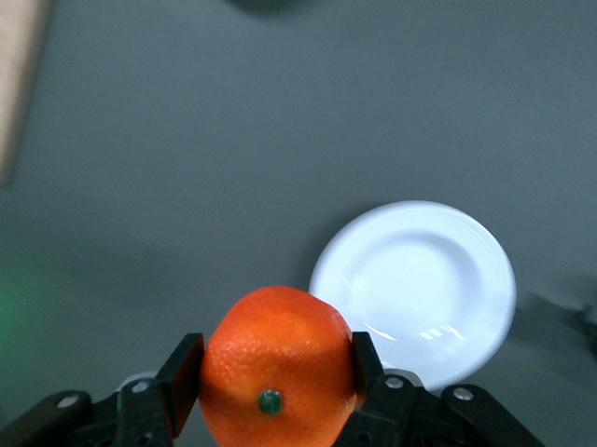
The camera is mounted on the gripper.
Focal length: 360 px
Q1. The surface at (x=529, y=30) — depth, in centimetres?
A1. Close to 36.9 cm.

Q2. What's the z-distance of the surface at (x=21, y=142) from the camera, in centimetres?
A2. It's about 39.0 cm away.

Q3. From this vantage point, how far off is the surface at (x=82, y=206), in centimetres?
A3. The camera is 40.5 cm from the surface at (x=82, y=206).

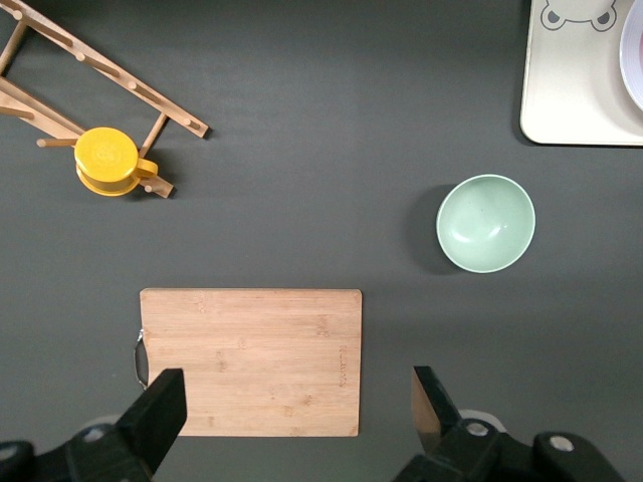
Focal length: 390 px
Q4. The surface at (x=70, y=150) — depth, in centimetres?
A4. Close to 55.9 cm.

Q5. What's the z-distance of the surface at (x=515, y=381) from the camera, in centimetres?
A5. It's about 62.1 cm away.

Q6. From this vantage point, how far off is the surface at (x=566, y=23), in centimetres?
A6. The camera is 54.2 cm from the surface at (x=566, y=23).

